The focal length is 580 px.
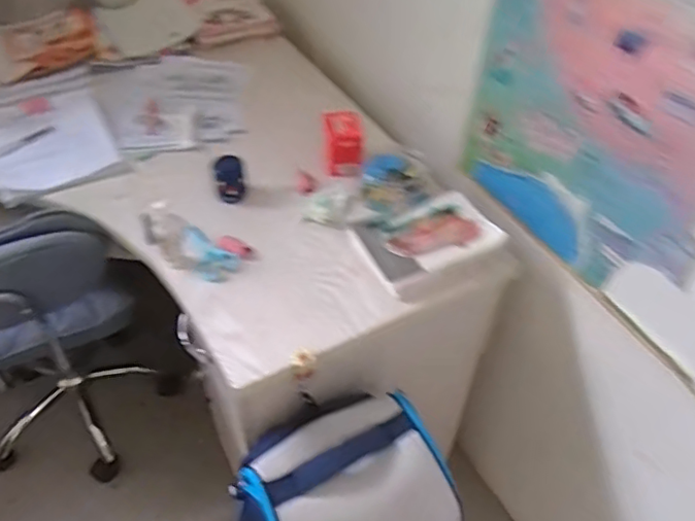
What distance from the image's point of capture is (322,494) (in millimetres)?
772

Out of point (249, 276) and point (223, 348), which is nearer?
point (223, 348)

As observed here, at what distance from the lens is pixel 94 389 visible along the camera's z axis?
4.908 ft

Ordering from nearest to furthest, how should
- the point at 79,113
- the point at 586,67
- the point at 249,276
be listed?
the point at 586,67, the point at 249,276, the point at 79,113

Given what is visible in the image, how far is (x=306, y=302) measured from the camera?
2.850 ft

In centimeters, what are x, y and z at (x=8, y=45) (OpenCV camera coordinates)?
(-80.3, -51.0, 138.6)

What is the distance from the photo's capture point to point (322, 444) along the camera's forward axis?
831 mm

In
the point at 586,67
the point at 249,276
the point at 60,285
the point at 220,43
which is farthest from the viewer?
the point at 220,43

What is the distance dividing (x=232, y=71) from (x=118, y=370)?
0.820 m

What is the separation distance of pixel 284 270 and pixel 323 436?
25.5 centimetres

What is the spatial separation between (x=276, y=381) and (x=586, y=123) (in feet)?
1.797

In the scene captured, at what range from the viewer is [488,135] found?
0.978m

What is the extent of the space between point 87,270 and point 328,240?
1.424ft

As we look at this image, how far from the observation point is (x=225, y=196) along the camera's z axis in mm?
1002

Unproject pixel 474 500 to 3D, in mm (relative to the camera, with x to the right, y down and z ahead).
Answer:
(291, 551, 1337)

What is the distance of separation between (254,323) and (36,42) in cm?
104.4

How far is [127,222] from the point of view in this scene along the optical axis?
1.032 metres

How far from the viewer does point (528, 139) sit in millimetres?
900

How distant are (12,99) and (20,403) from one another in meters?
0.757

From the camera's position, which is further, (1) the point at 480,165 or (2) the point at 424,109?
(2) the point at 424,109

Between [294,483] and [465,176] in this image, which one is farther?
[465,176]

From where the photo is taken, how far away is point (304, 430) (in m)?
0.853

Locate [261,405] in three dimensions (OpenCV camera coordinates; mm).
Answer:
(-123, 206, 833)
